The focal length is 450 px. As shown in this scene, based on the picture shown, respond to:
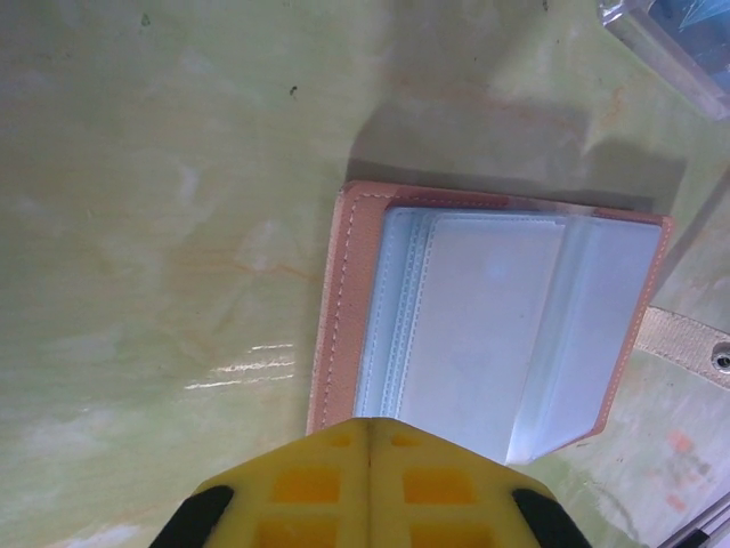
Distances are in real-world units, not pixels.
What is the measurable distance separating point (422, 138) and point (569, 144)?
0.06 meters

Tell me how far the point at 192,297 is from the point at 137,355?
1.6cm

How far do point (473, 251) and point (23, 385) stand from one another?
102 mm

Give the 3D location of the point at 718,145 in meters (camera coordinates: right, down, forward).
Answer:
(0.163, -0.059, 0.205)

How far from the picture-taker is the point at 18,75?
0.225ft

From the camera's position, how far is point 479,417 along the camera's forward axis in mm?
143

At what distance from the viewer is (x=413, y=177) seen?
116mm

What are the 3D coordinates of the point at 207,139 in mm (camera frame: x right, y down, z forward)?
(-31, -26, 86)

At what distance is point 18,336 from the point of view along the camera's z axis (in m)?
0.08

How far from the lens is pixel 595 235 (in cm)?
15.2

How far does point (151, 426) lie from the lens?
99 millimetres

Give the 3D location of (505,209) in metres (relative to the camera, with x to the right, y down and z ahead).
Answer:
(0.041, -0.019, 0.131)

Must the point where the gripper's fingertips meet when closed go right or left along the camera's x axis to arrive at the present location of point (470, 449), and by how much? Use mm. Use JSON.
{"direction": "right", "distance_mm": 33}

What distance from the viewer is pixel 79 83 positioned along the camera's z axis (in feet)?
0.24

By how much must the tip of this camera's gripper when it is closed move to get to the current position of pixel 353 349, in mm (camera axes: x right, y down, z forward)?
(-4, -10, 19)

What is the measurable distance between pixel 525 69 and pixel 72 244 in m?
0.12

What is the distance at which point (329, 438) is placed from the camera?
81 millimetres

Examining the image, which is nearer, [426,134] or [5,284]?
[5,284]

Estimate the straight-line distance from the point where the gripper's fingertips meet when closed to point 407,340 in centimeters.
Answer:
2.8

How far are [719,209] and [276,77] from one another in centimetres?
24.4

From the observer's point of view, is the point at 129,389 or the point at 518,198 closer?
the point at 129,389

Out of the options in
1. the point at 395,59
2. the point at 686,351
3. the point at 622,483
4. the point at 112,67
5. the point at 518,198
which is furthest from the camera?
the point at 622,483

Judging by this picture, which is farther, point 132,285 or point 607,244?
point 607,244

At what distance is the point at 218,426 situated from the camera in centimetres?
10.8

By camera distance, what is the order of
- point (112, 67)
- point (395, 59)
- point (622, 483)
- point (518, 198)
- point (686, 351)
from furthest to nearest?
point (622, 483) > point (686, 351) > point (518, 198) > point (395, 59) > point (112, 67)

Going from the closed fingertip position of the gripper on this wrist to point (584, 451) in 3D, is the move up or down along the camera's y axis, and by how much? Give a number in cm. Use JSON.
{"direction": "down", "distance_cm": 6.4}

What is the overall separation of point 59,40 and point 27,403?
0.212ft
